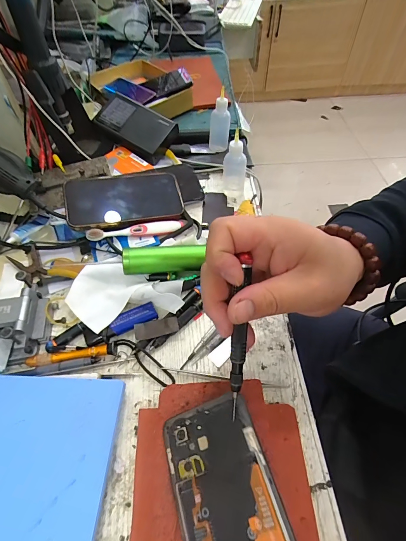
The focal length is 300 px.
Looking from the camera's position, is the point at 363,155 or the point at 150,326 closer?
the point at 150,326

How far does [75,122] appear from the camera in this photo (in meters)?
0.55

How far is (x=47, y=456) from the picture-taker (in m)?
0.25

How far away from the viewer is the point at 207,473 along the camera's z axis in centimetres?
22.1

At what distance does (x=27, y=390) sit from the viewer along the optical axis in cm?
28.6

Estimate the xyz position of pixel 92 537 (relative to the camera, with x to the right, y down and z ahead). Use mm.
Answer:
(-83, 200, 222)

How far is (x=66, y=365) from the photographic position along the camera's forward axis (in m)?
0.32

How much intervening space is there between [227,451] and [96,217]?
332mm

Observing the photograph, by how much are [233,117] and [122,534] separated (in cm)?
68.6

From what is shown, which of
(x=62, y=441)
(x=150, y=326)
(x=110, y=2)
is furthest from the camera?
(x=110, y=2)

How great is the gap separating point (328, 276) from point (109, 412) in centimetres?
22.4

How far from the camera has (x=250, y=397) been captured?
271 mm

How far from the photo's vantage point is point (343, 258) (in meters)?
0.22

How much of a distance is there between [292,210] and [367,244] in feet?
5.11

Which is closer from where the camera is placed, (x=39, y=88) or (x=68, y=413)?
(x=68, y=413)

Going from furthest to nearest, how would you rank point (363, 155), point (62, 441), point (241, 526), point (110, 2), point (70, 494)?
point (363, 155) > point (110, 2) > point (62, 441) > point (70, 494) > point (241, 526)

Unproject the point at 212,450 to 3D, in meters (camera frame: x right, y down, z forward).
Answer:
(0.007, 0.138, 0.227)

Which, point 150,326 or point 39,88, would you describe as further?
point 39,88

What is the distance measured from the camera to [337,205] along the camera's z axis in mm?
1666

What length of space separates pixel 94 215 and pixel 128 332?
0.18 meters

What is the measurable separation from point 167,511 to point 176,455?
0.04 m

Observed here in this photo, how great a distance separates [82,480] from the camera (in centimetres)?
24.0

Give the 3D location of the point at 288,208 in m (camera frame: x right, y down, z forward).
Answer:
(0.495, -0.358, 1.712)
